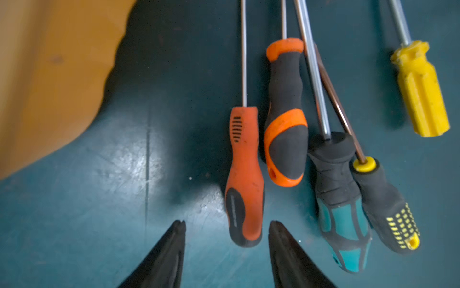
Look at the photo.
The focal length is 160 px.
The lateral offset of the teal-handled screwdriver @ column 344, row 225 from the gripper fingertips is 7.9 cm to the right.
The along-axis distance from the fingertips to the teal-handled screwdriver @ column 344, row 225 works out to 1.1 cm.
